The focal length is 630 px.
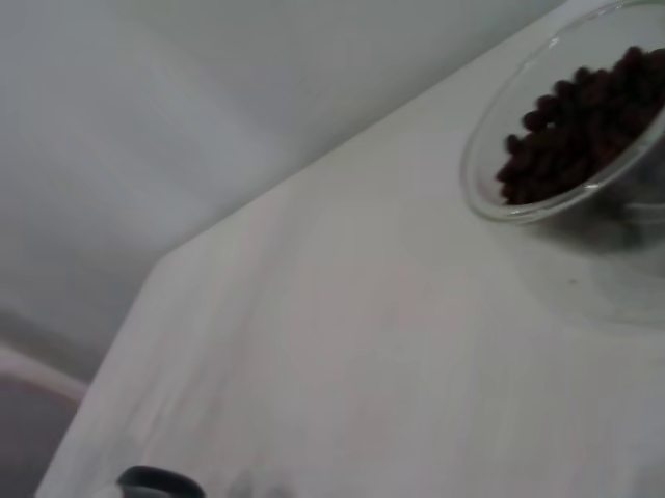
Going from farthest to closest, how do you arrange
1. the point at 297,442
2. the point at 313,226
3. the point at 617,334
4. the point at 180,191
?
the point at 180,191
the point at 313,226
the point at 297,442
the point at 617,334

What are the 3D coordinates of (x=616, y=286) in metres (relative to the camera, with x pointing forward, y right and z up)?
(0.255, 0.111, -0.015)

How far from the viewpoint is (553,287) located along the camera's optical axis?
0.28m

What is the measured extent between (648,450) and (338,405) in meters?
0.19

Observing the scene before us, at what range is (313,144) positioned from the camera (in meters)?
0.63

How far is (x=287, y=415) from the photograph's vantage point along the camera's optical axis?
403 millimetres

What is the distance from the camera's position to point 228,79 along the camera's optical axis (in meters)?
0.58

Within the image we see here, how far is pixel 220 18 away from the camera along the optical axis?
0.53m

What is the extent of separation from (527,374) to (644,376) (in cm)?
5.1

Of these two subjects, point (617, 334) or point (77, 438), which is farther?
point (77, 438)

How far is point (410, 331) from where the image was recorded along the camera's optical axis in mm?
347

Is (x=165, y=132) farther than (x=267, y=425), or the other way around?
(x=165, y=132)

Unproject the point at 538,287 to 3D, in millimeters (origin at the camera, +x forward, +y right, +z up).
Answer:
(288, 91, -17)

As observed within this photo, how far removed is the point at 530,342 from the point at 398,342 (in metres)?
0.09

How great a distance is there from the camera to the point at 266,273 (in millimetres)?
563

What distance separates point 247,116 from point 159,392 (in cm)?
28.3

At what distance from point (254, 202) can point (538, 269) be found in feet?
1.49

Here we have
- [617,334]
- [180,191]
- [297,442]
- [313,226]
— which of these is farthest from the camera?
[180,191]

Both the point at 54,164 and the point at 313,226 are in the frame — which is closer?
the point at 313,226

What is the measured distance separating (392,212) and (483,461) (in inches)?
8.35

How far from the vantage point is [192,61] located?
22.56 inches

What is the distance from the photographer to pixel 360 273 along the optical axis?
1.399 ft

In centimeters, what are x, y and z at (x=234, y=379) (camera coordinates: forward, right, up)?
(49.5, -8.3, -10.1)
